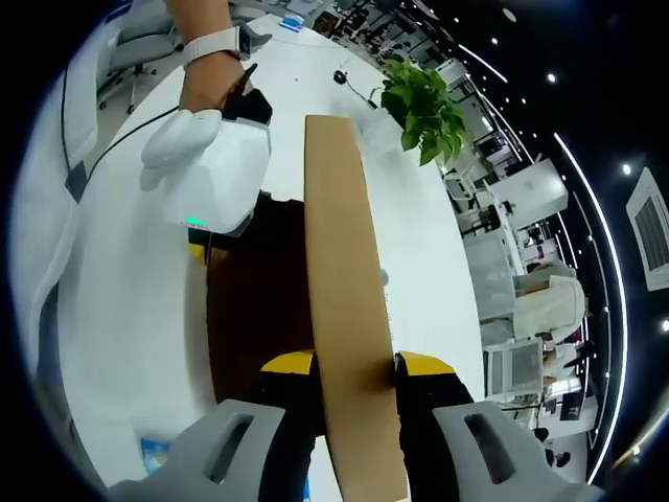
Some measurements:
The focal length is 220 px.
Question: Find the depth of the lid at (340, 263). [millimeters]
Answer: 115 mm

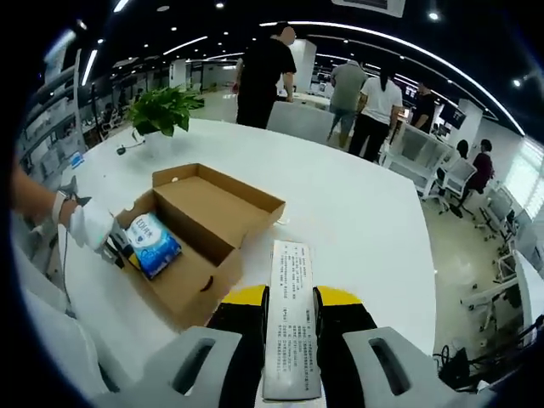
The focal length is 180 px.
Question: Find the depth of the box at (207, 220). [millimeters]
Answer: 313 mm

